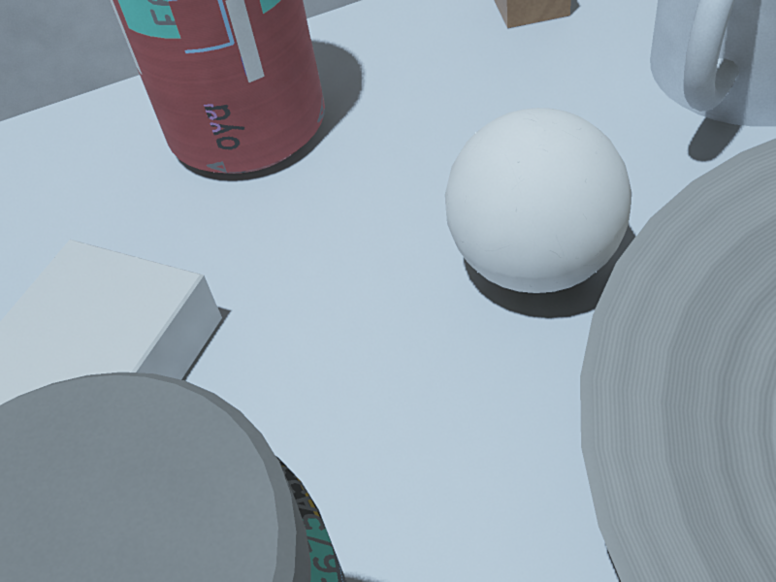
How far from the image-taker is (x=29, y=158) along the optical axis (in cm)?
36.0

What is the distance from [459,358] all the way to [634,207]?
0.286 feet

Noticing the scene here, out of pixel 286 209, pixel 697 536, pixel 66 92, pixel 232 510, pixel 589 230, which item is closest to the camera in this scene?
pixel 232 510

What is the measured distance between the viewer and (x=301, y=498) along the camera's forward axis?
0.454 ft

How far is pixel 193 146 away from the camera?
1.066 feet

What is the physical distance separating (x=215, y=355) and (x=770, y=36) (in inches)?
8.39

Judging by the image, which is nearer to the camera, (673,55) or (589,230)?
(589,230)

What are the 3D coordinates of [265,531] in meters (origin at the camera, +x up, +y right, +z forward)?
(-0.032, -0.016, 0.115)

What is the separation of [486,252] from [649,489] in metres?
0.080

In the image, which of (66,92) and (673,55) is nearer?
(673,55)

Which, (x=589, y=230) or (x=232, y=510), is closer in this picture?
(x=232, y=510)

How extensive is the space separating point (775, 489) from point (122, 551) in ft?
0.578

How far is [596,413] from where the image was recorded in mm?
228

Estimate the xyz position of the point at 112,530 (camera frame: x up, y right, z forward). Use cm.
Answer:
(-3.2, -3.7, 11.8)

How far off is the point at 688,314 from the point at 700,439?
0.040m

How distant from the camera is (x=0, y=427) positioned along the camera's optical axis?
0.131m

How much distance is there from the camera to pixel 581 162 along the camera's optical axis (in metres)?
0.245

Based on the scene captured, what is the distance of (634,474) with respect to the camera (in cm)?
21.9

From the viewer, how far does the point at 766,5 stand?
0.939ft

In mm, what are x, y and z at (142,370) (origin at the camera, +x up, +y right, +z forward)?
(-23, -72, 256)

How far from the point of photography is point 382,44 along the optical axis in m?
0.383

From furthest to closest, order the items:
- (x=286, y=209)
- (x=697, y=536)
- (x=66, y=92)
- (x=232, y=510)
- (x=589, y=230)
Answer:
(x=66, y=92)
(x=286, y=209)
(x=589, y=230)
(x=697, y=536)
(x=232, y=510)
